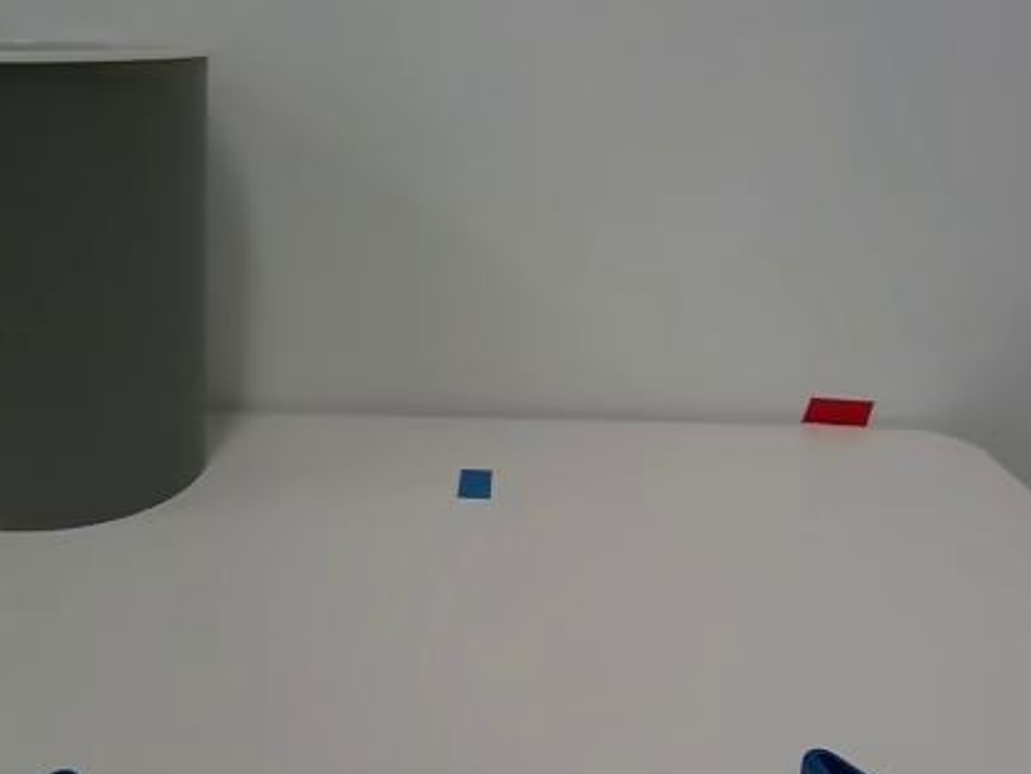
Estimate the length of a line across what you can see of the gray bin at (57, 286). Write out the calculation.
Actual size ≈ 23.3 cm
Edges: (33, 52), (33, 529)
Apparent size = 529 − 52 = 477 px
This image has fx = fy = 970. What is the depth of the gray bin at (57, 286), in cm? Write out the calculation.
Distance from the camera = focal length × actual size / apparent size = 970 × 23.3 / 477 = 47.4 cm
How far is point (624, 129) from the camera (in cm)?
57.4
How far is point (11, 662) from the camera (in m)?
0.41
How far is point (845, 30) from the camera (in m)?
0.55
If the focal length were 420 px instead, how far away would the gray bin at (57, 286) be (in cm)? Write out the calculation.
Distance from the camera = focal length × actual size / apparent size = 420 × 23.3 / 477 = 20.5 cm
